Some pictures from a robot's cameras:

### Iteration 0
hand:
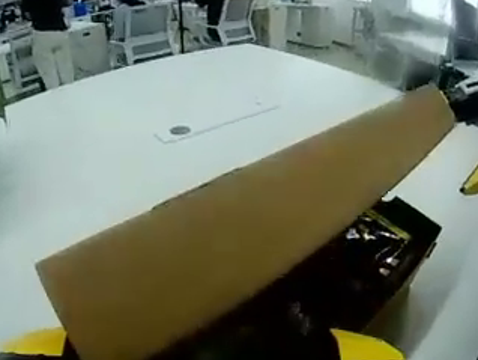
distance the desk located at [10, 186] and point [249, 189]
52.4 centimetres

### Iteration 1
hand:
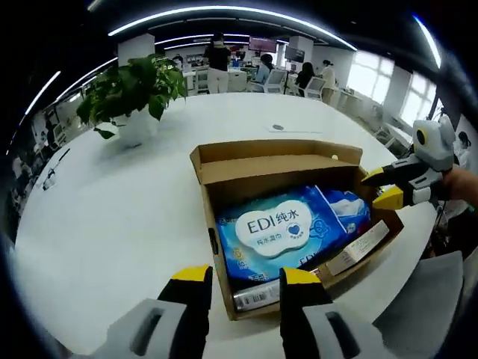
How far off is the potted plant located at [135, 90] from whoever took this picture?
25.3 centimetres
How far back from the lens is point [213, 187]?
19.0 centimetres

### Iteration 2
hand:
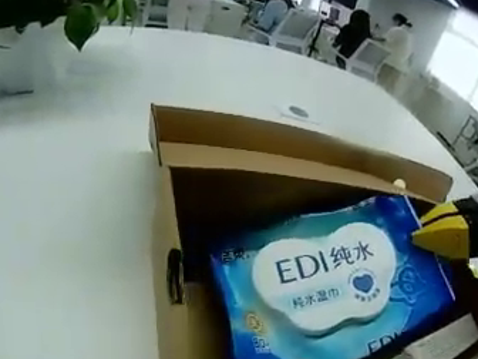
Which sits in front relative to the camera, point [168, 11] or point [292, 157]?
point [292, 157]
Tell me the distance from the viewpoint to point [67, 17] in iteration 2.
29.7 centimetres
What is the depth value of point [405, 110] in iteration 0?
17.4 centimetres
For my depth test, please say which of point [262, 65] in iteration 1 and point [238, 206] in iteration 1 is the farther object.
point [262, 65] in iteration 1
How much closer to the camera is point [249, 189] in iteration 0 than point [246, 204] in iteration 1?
11.3 centimetres
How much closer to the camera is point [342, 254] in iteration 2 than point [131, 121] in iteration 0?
44.4 centimetres
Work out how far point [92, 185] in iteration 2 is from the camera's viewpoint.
26.9 centimetres
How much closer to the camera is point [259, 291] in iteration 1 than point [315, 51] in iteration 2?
336.4 centimetres
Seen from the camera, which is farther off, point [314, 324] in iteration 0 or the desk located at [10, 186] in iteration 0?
the desk located at [10, 186] in iteration 0
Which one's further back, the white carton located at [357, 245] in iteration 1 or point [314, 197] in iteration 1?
point [314, 197] in iteration 1
